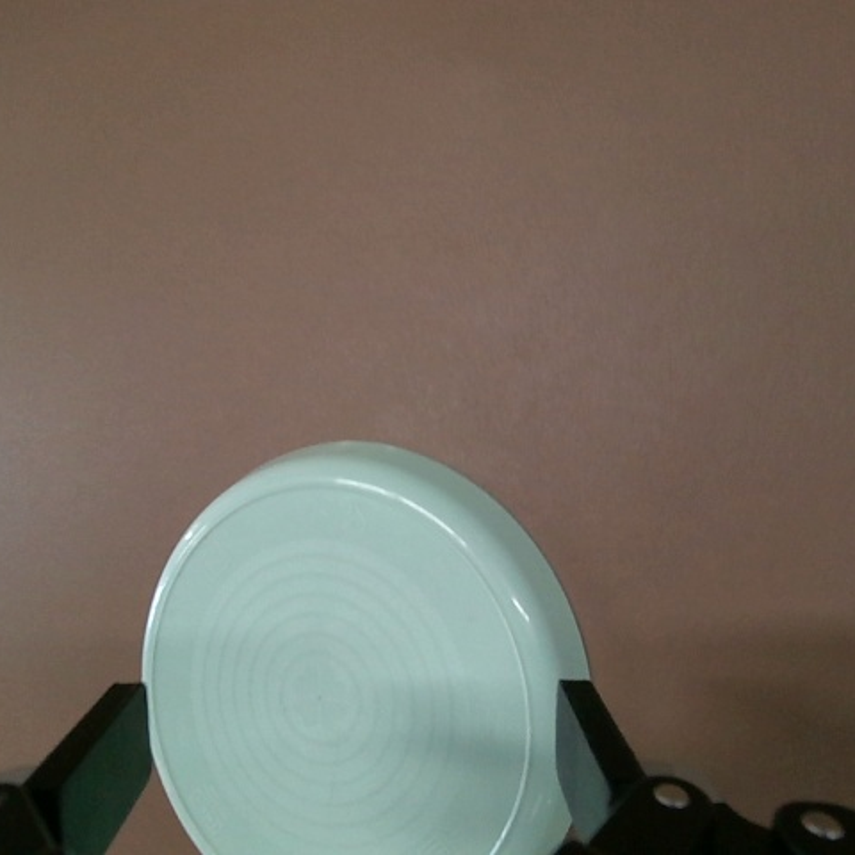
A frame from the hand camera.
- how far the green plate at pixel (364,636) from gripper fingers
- Roughly 7.1 centimeters
